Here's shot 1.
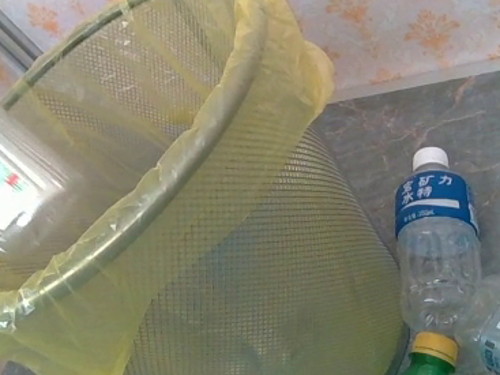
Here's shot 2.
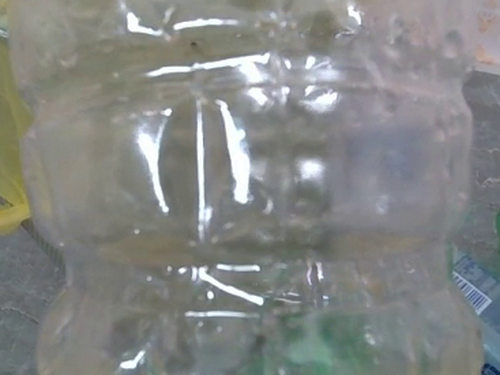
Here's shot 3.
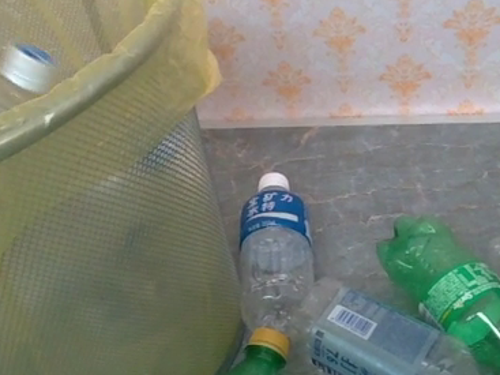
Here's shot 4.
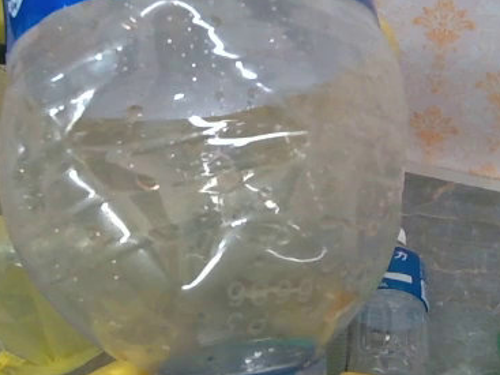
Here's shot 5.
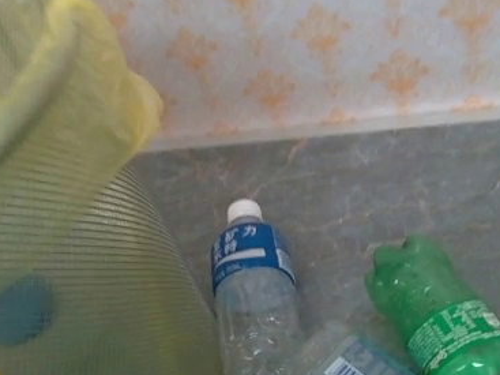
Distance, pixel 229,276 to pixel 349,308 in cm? 10.0 cm.
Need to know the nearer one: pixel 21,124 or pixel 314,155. Pixel 21,124.
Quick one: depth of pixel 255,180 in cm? 55.4 cm.
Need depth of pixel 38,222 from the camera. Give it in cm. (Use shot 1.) 28.1 cm.
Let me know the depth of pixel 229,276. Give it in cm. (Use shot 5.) 40.2 cm.
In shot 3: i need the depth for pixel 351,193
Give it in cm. 55.0 cm.
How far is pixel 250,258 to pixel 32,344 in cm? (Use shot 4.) 20.7 cm.
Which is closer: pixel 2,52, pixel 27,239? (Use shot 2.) Pixel 2,52.
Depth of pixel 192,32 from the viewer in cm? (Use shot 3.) 29.1 cm.
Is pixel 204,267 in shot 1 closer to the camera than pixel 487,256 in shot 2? Yes.
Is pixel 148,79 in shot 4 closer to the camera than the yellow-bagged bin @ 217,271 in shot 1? Yes.
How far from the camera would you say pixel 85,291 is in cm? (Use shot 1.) 21.1 cm.
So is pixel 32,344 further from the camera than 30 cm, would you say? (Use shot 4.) No.
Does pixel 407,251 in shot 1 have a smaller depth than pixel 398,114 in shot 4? No.
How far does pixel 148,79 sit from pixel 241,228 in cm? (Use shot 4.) 2.1 cm.
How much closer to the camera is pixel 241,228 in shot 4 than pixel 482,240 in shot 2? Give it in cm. 35.5 cm.
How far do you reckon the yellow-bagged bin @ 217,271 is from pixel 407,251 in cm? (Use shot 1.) 21.3 cm.
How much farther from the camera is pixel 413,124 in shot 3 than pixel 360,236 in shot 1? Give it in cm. 25.3 cm.
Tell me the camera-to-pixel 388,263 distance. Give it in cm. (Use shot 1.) 41.4 cm.
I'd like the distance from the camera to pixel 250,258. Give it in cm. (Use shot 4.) 6.4 cm.
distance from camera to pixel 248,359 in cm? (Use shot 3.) 38.6 cm.
